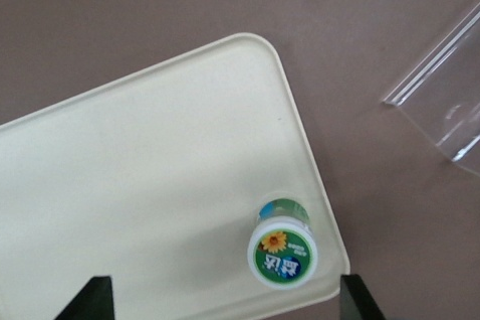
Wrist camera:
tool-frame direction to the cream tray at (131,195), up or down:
down
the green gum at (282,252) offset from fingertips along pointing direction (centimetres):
14.0
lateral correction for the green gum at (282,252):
right
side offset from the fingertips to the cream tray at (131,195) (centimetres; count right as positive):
-11.5
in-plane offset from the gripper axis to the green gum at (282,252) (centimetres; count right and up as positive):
(3.1, -4.7)
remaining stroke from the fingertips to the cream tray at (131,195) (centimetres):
22.9
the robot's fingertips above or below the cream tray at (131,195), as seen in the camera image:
below
